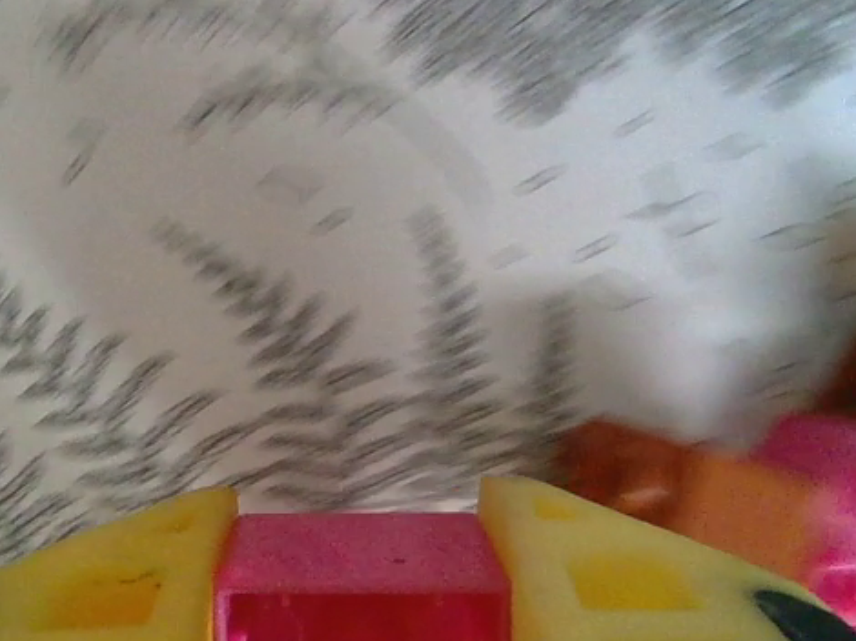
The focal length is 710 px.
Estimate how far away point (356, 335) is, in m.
0.12
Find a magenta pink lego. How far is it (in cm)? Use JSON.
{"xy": [363, 596], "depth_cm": 7.4}
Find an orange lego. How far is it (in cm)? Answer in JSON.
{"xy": [634, 468], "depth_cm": 9.8}
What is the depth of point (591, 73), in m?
0.13
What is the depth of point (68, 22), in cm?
11.6
